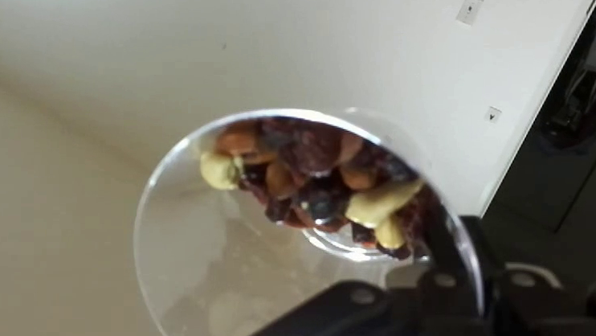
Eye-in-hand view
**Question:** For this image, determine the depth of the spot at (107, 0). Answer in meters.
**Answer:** ~2.67 m

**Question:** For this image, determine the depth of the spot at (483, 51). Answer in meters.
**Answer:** ~2.11 m

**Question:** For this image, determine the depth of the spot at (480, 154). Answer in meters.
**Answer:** ~2.18 m

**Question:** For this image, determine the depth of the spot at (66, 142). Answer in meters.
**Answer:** ~2.56 m

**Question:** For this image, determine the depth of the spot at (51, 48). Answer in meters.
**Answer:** ~2.82 m

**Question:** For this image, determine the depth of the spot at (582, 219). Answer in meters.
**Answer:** ~4.12 m

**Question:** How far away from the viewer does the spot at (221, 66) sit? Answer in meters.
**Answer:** ~2.51 m

